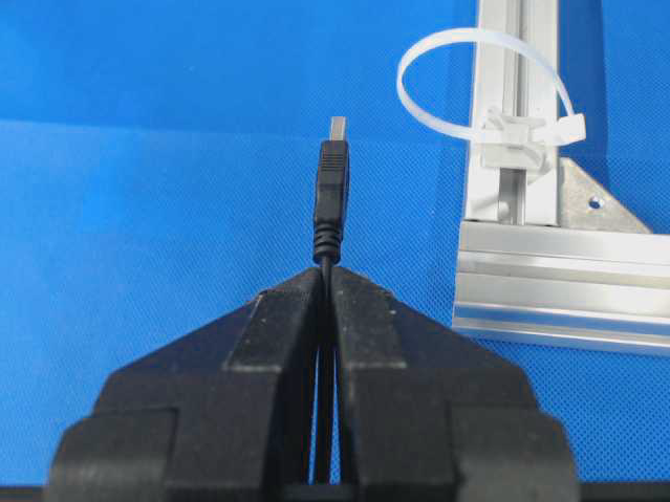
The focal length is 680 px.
**Question:** Say the depth of point (x=35, y=228).
A. 75 cm
B. 46 cm
C. 28 cm
**Answer:** C.

**Question:** Say the depth of point (x=290, y=162).
A. 28 cm
B. 18 cm
C. 12 cm
**Answer:** A.

**Question:** Say the depth of point (x=166, y=59).
A. 32 cm
B. 64 cm
C. 16 cm
D. 8 cm
**Answer:** A.

**Question:** Say the depth of point (x=649, y=46).
A. 14 cm
B. 28 cm
**Answer:** B.

**Question:** Say the depth of point (x=634, y=26).
A. 60 cm
B. 14 cm
C. 29 cm
D. 7 cm
**Answer:** C.

**Question:** Say the depth of point (x=166, y=234).
A. 27 cm
B. 17 cm
**Answer:** A.

**Question:** Please report the distance between the lens and point (x=552, y=323).
A. 39 cm
B. 73 cm
C. 21 cm
**Answer:** C.

